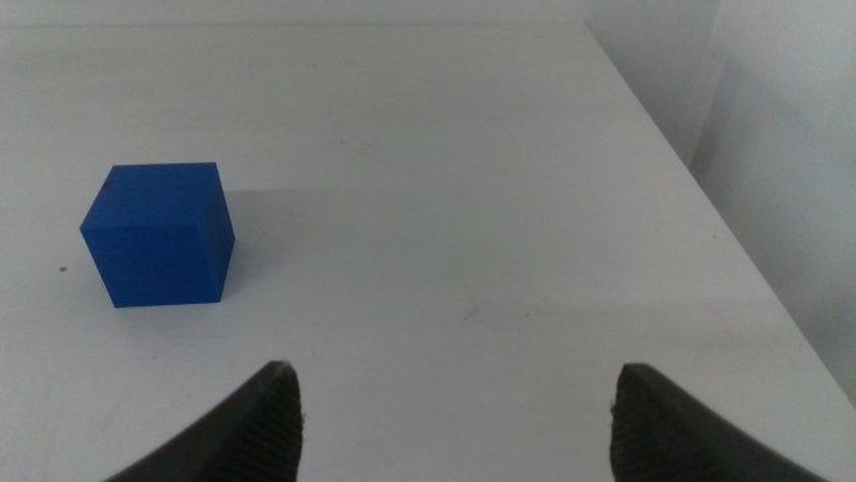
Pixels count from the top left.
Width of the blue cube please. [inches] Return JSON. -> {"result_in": 2.9}
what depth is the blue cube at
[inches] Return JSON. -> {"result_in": 10.7}
